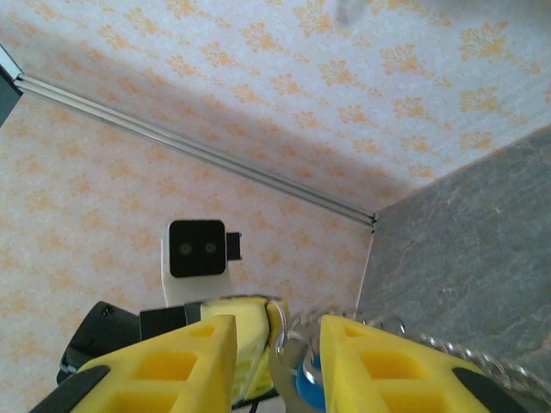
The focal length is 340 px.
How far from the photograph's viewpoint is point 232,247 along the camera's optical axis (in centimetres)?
25.9

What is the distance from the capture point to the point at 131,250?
2.573 feet

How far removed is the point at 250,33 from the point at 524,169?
428mm

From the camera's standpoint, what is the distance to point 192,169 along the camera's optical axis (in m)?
0.867

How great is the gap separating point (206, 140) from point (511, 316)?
27.63 inches

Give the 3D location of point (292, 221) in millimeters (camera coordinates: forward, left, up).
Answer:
(894, -35, -47)

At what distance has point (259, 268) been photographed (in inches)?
33.22

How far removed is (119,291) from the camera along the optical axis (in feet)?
2.483

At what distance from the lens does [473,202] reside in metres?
0.533

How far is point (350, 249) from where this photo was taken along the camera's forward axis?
0.911 meters

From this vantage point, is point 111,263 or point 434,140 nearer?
point 434,140

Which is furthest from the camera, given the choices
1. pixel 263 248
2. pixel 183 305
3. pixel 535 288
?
pixel 263 248

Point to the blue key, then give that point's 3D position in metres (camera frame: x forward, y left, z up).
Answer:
(307, 381), at (0.142, -0.012, -0.076)

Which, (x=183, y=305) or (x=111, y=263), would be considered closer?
(x=183, y=305)

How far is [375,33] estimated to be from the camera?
0.413m

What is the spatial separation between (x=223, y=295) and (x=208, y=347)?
0.579 ft

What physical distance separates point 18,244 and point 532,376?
3.041 feet

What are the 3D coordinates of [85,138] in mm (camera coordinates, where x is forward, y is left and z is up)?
(824, 477, 160)
